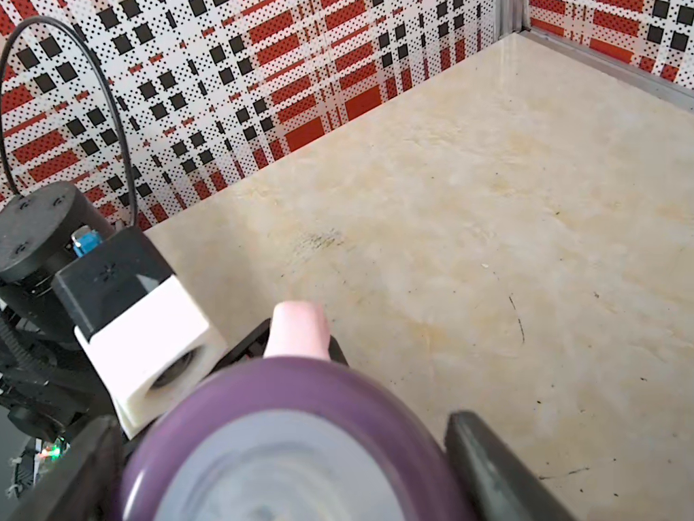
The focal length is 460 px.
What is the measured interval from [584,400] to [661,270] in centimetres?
15.1

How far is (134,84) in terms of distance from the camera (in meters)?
0.569

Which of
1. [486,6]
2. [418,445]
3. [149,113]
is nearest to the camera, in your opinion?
[418,445]

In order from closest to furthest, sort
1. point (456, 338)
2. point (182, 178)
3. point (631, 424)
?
point (631, 424) → point (456, 338) → point (182, 178)

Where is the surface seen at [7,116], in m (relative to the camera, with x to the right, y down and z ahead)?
(-0.442, -0.173, 0.518)

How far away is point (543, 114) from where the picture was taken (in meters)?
0.638

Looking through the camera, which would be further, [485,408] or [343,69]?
[343,69]

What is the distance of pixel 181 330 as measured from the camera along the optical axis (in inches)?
5.24

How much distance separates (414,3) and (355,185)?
0.304 metres

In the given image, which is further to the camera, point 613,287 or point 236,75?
point 236,75

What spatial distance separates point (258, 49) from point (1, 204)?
1.402 ft

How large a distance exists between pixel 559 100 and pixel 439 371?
403mm

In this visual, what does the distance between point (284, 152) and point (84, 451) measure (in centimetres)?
71.9

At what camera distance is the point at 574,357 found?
45.5cm

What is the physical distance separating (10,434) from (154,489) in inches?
22.72

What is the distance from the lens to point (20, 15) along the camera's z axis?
1.500ft

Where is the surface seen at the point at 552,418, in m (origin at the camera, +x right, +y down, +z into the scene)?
(0.164, 0.117, 0.429)

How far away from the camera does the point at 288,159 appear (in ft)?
2.284

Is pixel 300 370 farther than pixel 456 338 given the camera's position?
No

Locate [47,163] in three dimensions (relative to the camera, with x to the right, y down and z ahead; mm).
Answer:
(-425, -126, 581)

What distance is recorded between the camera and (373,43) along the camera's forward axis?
71.3cm

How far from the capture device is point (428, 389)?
0.459 m

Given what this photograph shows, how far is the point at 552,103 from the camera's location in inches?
25.58
